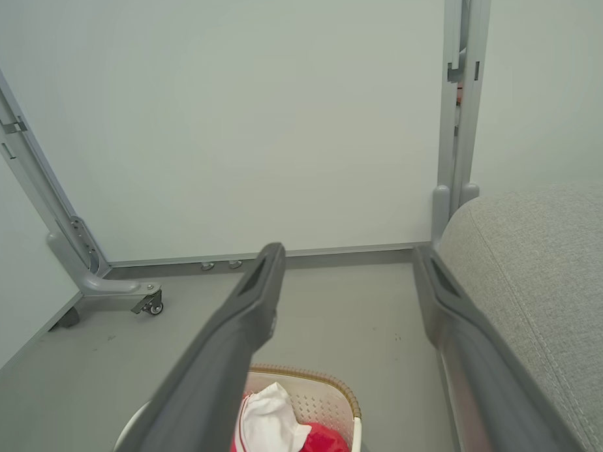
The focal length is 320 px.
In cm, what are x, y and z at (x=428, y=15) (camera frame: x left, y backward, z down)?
(-23.6, -56.9, -39.5)

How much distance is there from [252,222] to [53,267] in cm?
47.5

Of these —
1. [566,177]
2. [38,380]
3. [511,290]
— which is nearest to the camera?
[511,290]

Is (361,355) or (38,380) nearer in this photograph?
(361,355)

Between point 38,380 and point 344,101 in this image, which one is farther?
point 38,380

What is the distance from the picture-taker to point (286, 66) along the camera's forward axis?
65.3 cm

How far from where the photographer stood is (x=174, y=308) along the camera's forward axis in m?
0.88

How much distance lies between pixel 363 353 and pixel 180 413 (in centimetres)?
64.3

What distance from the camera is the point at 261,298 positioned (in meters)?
0.09

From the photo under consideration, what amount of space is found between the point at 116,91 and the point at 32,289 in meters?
0.47

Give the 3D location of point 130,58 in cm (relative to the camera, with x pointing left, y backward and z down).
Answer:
(35.1, -69.0, -34.7)

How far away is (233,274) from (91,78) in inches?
22.77

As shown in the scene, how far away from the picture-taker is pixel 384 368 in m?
0.60

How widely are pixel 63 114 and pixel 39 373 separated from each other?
0.60 metres

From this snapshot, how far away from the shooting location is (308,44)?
2.059ft

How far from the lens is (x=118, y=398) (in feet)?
2.22

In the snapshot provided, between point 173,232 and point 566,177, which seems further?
point 173,232

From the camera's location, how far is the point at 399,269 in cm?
84.7

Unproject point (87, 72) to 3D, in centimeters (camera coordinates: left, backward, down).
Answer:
(45.4, -71.6, -32.8)

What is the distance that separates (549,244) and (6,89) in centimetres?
106.8

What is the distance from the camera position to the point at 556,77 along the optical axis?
1.878 feet

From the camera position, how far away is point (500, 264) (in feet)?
1.09

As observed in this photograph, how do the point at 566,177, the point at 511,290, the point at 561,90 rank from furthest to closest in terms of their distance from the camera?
the point at 566,177 → the point at 561,90 → the point at 511,290
